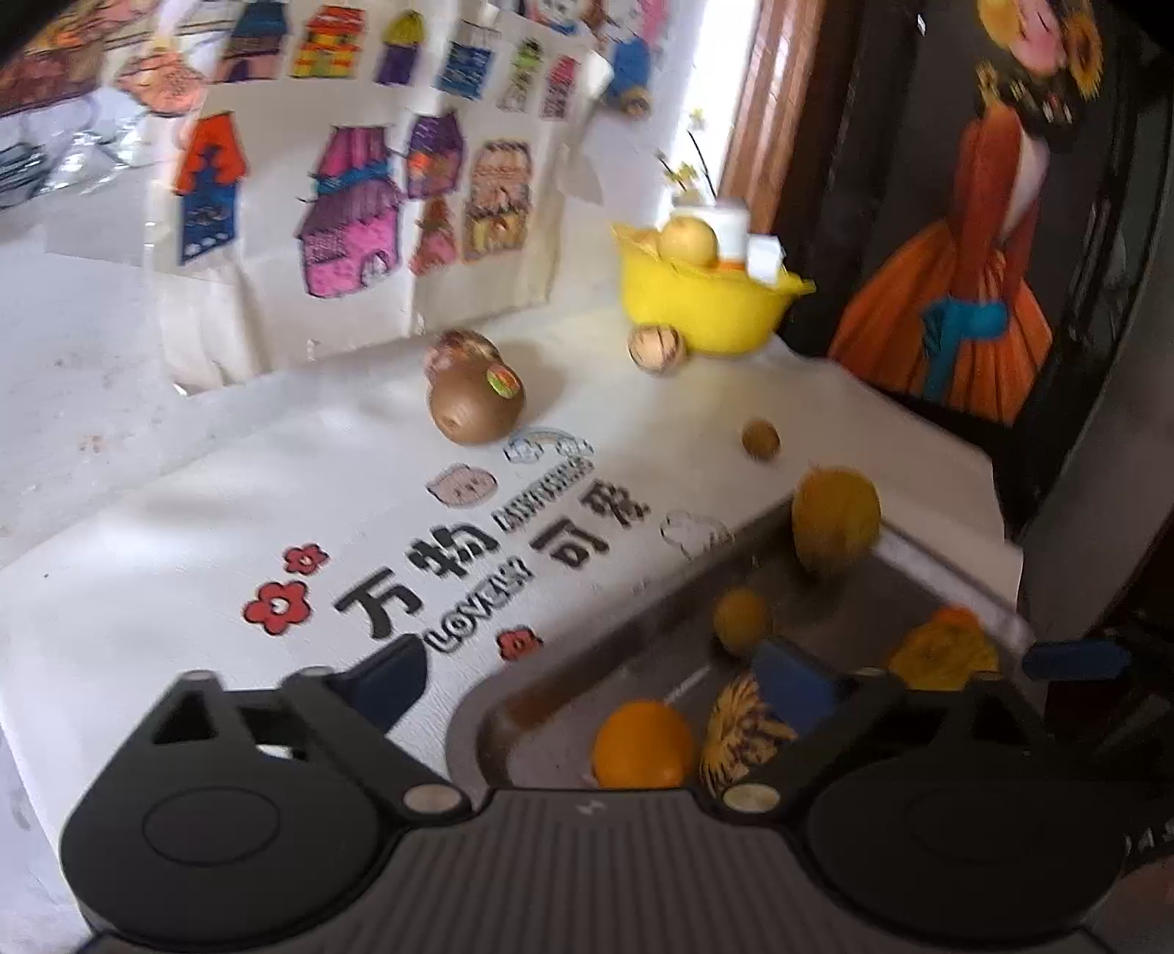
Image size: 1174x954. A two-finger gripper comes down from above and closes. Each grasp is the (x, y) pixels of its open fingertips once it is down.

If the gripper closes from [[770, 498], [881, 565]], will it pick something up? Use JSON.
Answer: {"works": true}

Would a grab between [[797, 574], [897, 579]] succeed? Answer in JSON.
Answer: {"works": false, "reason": "slips"}

